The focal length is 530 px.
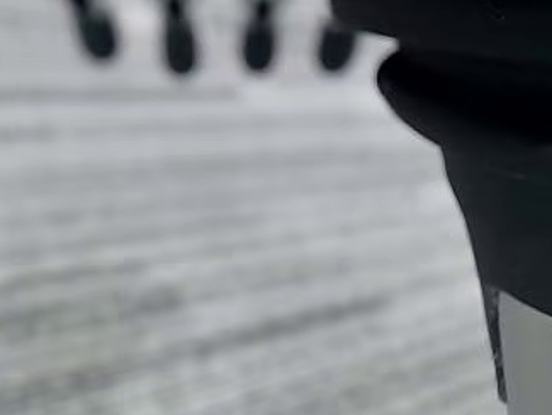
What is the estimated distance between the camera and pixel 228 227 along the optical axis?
1.095ft

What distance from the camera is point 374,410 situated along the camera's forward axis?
1.018 feet

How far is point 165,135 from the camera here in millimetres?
355

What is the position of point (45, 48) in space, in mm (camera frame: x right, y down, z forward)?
(-160, -110, 350)

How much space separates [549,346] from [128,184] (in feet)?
0.876

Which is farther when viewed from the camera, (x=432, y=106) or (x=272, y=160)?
(x=272, y=160)

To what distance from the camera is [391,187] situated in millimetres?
417

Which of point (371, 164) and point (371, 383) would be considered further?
point (371, 164)

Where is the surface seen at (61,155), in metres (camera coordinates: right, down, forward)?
(-0.129, -0.031, 0.312)

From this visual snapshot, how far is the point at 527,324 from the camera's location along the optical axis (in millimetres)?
96

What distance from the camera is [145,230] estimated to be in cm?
30.9

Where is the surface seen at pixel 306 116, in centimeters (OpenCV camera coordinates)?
(2.5, -7.4, 42.4)

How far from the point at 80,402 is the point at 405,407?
0.179 m

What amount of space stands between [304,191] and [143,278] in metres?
0.136

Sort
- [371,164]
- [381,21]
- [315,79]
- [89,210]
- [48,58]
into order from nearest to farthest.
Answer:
1. [381,21]
2. [89,210]
3. [48,58]
4. [371,164]
5. [315,79]

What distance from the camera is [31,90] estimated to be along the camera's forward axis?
0.328m

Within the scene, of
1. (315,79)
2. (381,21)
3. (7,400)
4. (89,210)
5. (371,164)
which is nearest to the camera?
(381,21)

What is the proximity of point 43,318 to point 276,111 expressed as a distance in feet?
0.759

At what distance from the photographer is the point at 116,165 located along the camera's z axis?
1.064 ft

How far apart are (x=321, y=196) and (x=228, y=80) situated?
11.9 cm

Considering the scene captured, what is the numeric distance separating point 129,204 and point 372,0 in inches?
10.25

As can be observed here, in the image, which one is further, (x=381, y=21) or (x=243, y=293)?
(x=243, y=293)

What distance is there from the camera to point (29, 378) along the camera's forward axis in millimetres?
245
